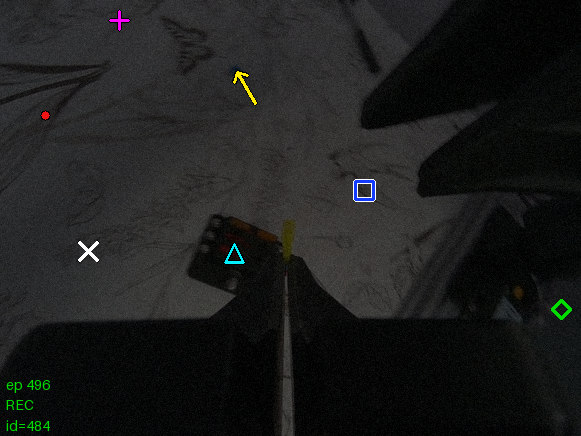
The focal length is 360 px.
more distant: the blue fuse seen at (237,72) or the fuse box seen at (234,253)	the blue fuse
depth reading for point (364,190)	46.3 centimetres
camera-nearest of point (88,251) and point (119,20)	point (88,251)
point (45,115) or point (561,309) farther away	point (561,309)
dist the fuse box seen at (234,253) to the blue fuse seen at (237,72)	24.8 centimetres
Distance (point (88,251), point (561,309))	62.7 centimetres
